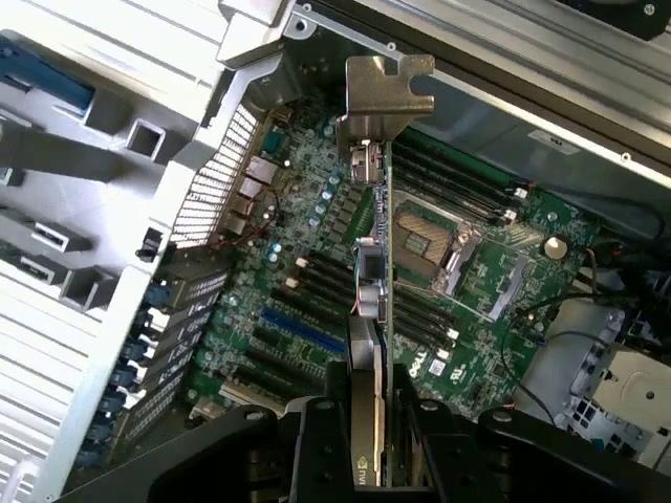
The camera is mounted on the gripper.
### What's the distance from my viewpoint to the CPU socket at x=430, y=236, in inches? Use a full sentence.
In this image, the depth of the CPU socket at x=430, y=236 is roughly 14.5 inches.

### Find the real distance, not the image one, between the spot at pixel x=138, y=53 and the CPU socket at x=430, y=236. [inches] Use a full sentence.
The spot at pixel x=138, y=53 and the CPU socket at x=430, y=236 are 12.9 inches apart.

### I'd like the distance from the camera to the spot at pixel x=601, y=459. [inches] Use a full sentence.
The depth of the spot at pixel x=601, y=459 is 3.3 inches.

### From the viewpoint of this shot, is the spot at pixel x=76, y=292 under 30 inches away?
Yes.

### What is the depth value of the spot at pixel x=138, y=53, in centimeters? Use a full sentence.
The spot at pixel x=138, y=53 lies at roughly 39.5 centimeters from the camera.

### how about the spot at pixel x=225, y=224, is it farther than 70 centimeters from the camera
No.

